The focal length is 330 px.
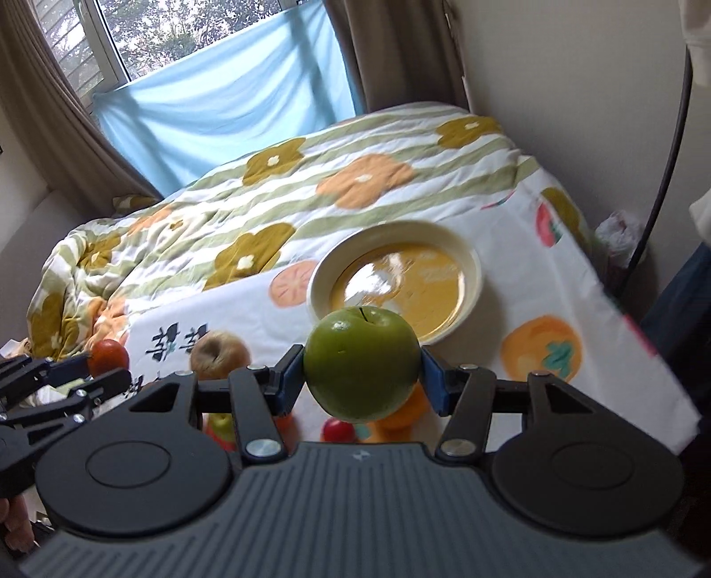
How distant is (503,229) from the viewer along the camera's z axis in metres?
0.416

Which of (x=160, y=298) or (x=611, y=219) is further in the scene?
(x=160, y=298)

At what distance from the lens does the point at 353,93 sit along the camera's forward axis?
144.0cm

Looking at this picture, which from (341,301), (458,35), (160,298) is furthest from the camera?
(458,35)

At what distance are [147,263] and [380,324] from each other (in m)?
1.173

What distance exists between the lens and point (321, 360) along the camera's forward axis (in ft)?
0.394

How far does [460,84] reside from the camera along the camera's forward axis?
1297 millimetres

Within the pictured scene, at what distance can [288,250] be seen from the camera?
78.9cm

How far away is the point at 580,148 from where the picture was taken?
76.4 cm

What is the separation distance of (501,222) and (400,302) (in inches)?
7.45

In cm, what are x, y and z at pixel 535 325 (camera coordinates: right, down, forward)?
(18.5, 5.5, 31.0)

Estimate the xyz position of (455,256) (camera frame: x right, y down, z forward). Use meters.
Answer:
(0.117, -0.019, 0.390)

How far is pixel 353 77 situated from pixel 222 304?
131.9cm

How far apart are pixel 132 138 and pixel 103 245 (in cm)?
64.9

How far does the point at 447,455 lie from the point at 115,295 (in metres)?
1.258

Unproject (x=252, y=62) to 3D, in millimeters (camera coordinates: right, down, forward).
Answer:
(-508, -1005, 1291)

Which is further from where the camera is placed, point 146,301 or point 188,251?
point 188,251

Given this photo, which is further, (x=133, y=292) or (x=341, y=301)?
(x=133, y=292)

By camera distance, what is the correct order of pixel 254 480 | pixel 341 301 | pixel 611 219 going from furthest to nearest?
pixel 611 219 > pixel 341 301 > pixel 254 480

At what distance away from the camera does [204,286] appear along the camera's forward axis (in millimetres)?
844

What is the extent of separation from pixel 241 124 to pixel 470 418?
1725 mm

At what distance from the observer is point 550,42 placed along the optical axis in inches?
25.56

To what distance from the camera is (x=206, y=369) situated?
314 mm
